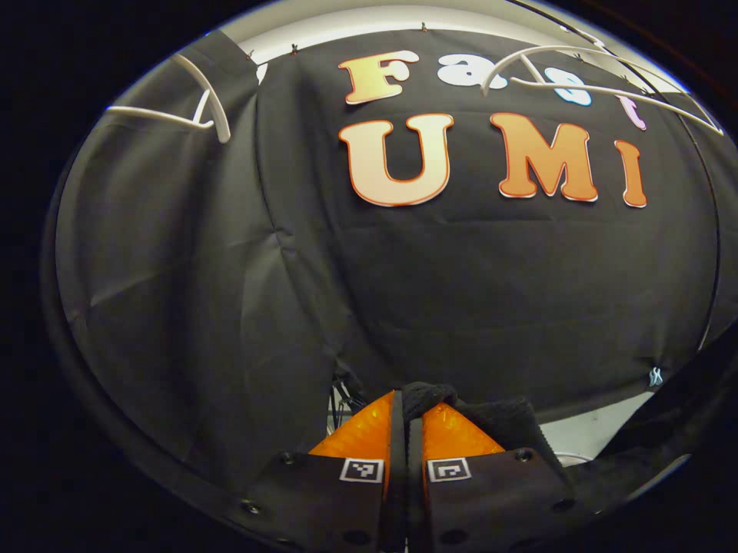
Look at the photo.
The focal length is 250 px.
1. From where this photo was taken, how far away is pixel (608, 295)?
About 508 mm
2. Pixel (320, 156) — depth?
About 705 mm
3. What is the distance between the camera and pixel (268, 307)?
About 668 mm
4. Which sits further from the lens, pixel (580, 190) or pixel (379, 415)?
Pixel (580, 190)
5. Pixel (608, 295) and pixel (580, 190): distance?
About 398 mm
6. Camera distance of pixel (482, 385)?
About 782 mm
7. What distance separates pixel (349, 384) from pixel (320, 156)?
About 903 mm
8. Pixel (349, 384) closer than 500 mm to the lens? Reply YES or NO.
NO
